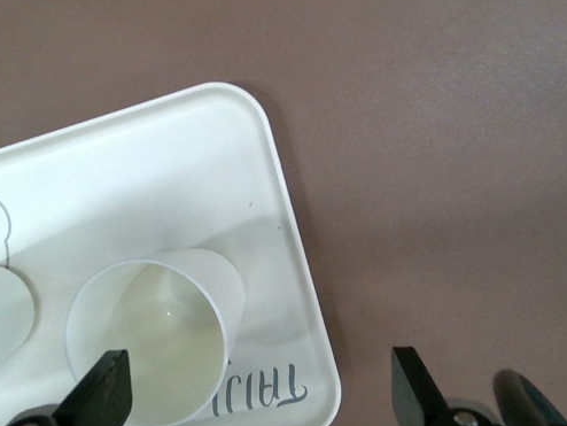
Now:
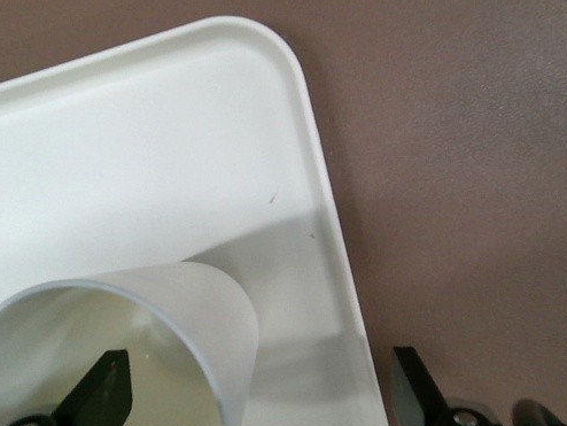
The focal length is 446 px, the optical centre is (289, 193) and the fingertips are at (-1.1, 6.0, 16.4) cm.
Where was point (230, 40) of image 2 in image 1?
[216, 97]
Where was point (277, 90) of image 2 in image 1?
[251, 130]
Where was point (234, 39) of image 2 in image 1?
[219, 96]
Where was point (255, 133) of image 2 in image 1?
[237, 160]
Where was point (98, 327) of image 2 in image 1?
[130, 292]
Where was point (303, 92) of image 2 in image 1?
[269, 133]
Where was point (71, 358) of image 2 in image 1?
[113, 313]
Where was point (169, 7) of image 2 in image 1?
[171, 74]
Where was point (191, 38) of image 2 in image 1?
[187, 97]
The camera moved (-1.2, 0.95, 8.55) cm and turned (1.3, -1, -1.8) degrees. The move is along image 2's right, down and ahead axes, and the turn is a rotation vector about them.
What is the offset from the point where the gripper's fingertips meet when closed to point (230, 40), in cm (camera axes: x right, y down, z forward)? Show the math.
Same point in image 1: (216, 97)
Lens distortion: small
With the camera's turn undone = (216, 97) rotated by (-1.3, 1, 1.8) degrees = (227, 106)
Shift in y = 106 - 40 = 66 px
Pixels from centre = 106 - 193 = -87 px
Depth = (focal length * move down - pixels from centre * move ahead) / shift = (446 * 0.95 - (-87) * 8.55) / 66 = (423.7 - (-743.85)) / 66 = 1167.55 / 66 = 17.7 cm
Right of the camera = (x - centre x) * depth / focal length = (230 - 289) * 17.7 / 446 = -2.3 cm
Down from the camera = (y - centre y) * depth / focal length = (40 - 193) * 17.7 / 446 = -6.1 cm
Offset = (right, down, depth) - fingertips = (-2.3, -6.1, 17.7) - (-1.1, 6.0, 16.4) = (-1.2, -12.1, 1.3) cm
If I closed now, would that point be between the fingertips? no
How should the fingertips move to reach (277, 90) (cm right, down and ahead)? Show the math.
Same point in image 1: (251, 130)
Lens distortion: small
With the camera's turn undone = (251, 130) rotated by (-1.3, 1, 1.8) degrees = (261, 139)
Shift in y = 139 - 90 = 49 px
Pixels from centre = 139 - 193 = -54 px
Depth = (focal length * move down - pixels from centre * move ahead) / shift = (446 * 0.95 - (-54) * 8.55) / 49 = (423.7 - (-461.7)) / 49 = 885.4 / 49 = 18.1 cm
Right of the camera = (x - centre x) * depth / focal length = (277 - 289) * 18.1 / 446 = -0.5 cm
Down from the camera = (y - centre y) * depth / focal length = (90 - 193) * 18.1 / 446 = -4.2 cm
Offset = (right, down, depth) - fingertips = (-0.5, -4.2, 18.1) - (-1.1, 6.0, 16.4) = (0.6, -10.2, 1.7) cm
If I closed now, would that point be between the fingertips? no
